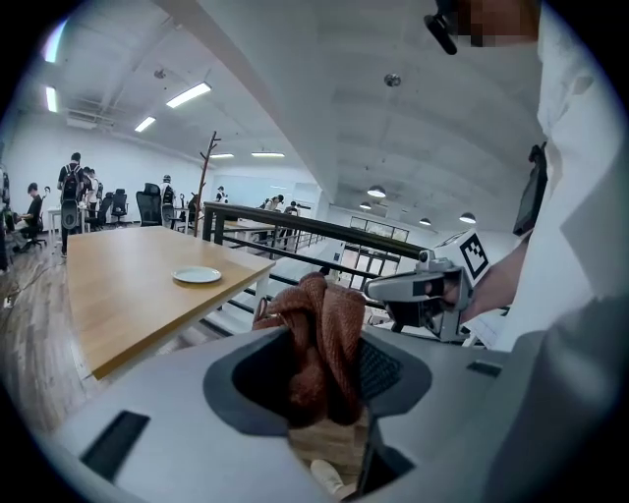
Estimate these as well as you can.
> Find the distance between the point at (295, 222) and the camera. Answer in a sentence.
The point at (295, 222) has a depth from the camera of 75.0 cm.
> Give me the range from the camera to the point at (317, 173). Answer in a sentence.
From where the picture was taken, the point at (317, 173) is about 327.1 cm away.
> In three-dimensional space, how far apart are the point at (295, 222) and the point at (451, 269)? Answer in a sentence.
The point at (295, 222) and the point at (451, 269) sit about 68.5 cm from each other.
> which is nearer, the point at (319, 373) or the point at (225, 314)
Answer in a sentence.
Checking the point at (319, 373) against the point at (225, 314), the one with less depth is the point at (319, 373).
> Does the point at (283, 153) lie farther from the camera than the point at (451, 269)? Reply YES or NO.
YES.
